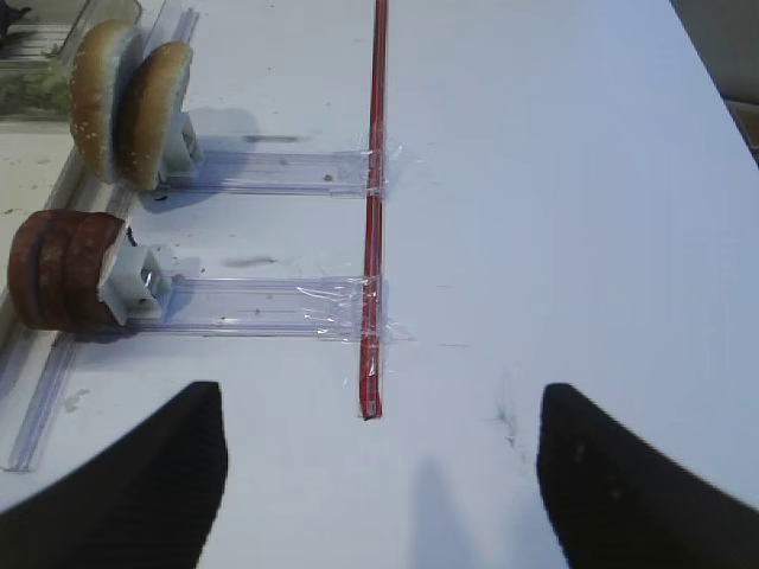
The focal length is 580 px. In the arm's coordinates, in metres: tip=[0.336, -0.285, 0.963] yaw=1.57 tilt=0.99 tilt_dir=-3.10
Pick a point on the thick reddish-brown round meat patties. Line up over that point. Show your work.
Thick reddish-brown round meat patties: at (58, 268)
Where the gripper would land: (404, 562)
Offset right in the picture ≈ -0.163 m
Offset up in the picture ≈ 0.120 m
Picture right, in the arm's axes = (cos(yaw), sin(yaw)) = (cos(1.57), sin(1.57)) = (0.001, 1.000)
Picture up, in the arm's axes = (-sin(yaw), cos(yaw)) = (-1.000, 0.001)
Move = offset right × picture right + offset up × picture up = -0.163 × (0.001, 1.000) + 0.120 × (-1.000, 0.001) = (-0.120, -0.163) m
Target = tip + move = (0.336, -0.285) + (-0.120, -0.163) = (0.216, -0.448) m
Distance to move = √((-0.120)² + (-0.163)²) = 0.202 m
Already lined up (within 0.02 m)? 0.202 ≥ 0.02, so no
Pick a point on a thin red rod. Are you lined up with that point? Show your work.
Thin red rod: at (376, 178)
Where the gripper would land: (404, 562)
Offset right in the picture ≈ -0.014 m
Offset up in the picture ≈ 0.239 m
Picture right, in the arm's axes = (cos(yaw), sin(yaw)) = (cos(1.57), sin(1.57)) = (0.001, 1.000)
Picture up, in the arm's axes = (-sin(yaw), cos(yaw)) = (-1.000, 0.001)
Move = offset right × picture right + offset up × picture up = -0.014 × (0.001, 1.000) + 0.239 × (-1.000, 0.001) = (-0.239, -0.014) m
Target = tip + move = (0.336, -0.285) + (-0.239, -0.014) = (0.097, -0.299) m
Distance to move = √((-0.239)² + (-0.014)²) = 0.239 m
Lined up (within 0.02 m)? 0.239 ≥ 0.02, so no
